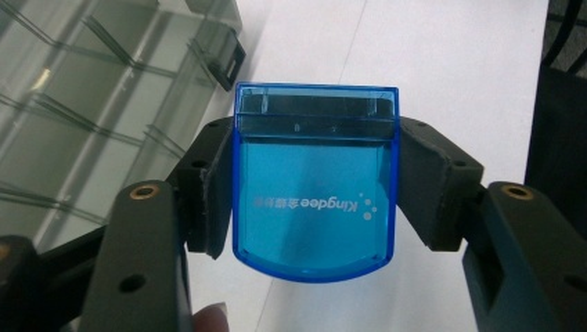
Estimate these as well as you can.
In this image, is the small blue translucent case at x=316, y=132 narrower than 0.1 m?
Answer:
Yes.
From where this photo was taken, how far away is the small blue translucent case at x=316, y=132?
Answer:
0.084 m.
